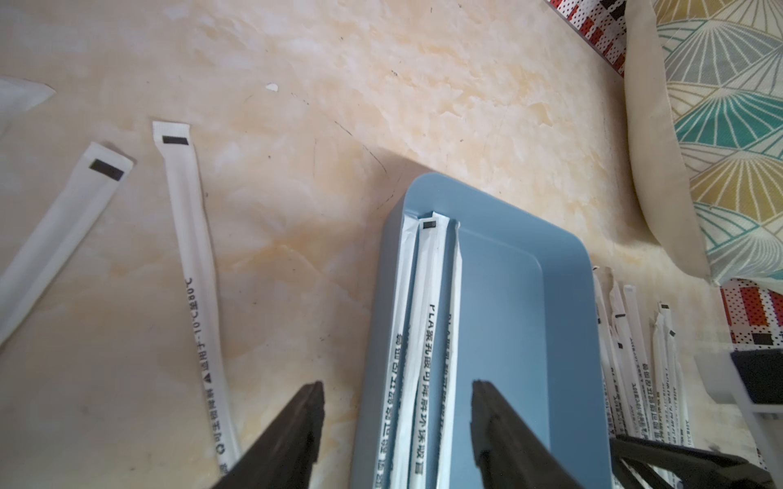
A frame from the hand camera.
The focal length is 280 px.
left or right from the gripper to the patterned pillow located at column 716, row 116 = right
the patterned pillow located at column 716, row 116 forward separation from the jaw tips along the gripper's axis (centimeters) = 26.3
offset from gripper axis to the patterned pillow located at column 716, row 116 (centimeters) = right: 35.2 / up: 6.7
